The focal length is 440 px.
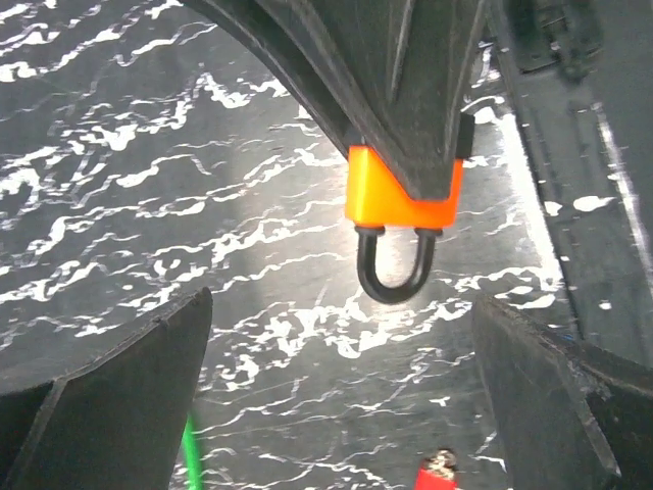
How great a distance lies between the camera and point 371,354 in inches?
16.84

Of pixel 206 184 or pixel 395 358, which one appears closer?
pixel 395 358

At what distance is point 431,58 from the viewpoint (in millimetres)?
132

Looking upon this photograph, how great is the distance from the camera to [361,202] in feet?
0.48

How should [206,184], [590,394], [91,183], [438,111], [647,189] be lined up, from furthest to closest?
[91,183], [206,184], [647,189], [438,111], [590,394]

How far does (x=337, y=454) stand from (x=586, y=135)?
380mm

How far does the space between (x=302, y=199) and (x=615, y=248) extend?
0.959 ft

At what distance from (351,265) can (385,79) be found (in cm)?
31.6

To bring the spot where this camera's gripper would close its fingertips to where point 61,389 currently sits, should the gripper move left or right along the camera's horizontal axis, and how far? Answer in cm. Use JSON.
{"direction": "left", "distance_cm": 4.7}

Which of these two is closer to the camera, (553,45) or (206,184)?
(553,45)

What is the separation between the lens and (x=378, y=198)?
147 millimetres

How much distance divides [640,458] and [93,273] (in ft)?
1.85

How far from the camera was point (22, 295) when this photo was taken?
1.827 ft

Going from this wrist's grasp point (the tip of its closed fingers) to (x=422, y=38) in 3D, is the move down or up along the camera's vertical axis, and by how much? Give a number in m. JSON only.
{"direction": "up", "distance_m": 0.080}

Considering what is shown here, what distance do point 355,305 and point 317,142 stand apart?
0.17 meters

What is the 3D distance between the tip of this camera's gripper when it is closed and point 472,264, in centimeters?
28.6

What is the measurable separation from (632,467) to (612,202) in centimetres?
37.6

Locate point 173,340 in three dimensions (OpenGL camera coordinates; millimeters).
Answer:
(-41, -26, -120)

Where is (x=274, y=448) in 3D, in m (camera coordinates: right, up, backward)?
(-0.053, -0.210, -0.453)

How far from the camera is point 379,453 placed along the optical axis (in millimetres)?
422

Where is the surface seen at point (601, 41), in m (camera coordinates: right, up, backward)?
(0.243, 0.180, -0.377)

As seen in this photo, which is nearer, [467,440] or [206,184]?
[467,440]

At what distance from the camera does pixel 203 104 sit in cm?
49.2

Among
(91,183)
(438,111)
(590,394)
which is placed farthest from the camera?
(91,183)

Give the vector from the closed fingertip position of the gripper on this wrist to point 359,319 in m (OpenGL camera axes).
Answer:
(0.029, -0.053, -0.283)

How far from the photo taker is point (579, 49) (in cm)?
38.0

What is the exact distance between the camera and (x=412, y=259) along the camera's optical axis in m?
0.42
